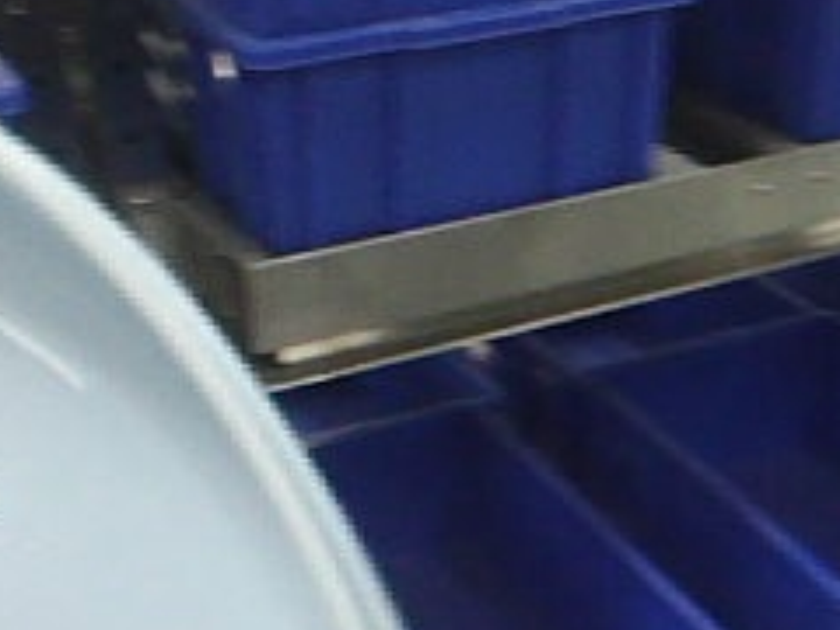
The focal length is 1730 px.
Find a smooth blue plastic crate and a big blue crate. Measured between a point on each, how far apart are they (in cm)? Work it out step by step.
Smooth blue plastic crate: at (446, 117), depth ≈ 123.3 cm
Big blue crate: at (428, 502), depth ≈ 187.6 cm
Offset across the image ≈ 25.6 cm
Depth offset = 187.6 - 123.3 = 64.3 cm
Distance = sqrt(offset across the image^2 + depth offset^2) = sqrt(25.6^2 + 64.3^2) = 69.2 cm
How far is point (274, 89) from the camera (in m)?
1.164
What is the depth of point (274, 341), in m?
1.240
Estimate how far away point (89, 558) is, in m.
0.152
